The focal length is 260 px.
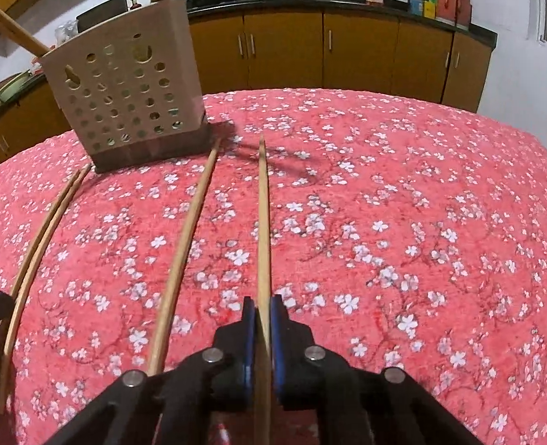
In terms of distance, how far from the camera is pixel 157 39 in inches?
5.50

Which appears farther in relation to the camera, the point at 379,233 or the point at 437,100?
the point at 437,100

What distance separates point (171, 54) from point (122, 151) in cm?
10.8

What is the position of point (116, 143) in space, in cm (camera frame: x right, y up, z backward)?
(-14.8, 7.8, -20.5)

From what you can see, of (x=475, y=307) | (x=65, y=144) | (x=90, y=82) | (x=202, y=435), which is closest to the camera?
(x=202, y=435)

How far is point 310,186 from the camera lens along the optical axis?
0.188m

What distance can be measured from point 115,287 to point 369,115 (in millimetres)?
300

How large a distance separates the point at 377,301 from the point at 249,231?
8.7cm

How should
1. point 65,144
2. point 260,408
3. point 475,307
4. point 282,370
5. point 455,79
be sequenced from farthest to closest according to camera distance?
1. point 455,79
2. point 65,144
3. point 475,307
4. point 260,408
5. point 282,370

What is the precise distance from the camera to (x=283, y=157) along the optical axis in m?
0.213

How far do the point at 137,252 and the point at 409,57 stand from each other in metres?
1.572

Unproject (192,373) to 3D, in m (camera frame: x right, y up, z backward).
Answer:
(-0.022, -0.041, -0.060)

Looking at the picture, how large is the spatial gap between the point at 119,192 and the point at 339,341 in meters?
0.205

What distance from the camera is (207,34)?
97.4cm

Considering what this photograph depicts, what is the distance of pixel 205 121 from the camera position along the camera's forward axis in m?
0.236

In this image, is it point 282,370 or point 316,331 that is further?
point 316,331

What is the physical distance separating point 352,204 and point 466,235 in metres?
0.092

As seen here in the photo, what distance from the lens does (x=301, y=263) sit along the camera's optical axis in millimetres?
145

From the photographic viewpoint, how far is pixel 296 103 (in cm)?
28.7

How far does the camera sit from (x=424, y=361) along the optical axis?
0.101 metres

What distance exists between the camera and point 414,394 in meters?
0.050

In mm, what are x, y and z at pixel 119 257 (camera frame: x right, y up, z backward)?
(-105, -22, -153)

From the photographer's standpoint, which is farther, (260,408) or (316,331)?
(316,331)
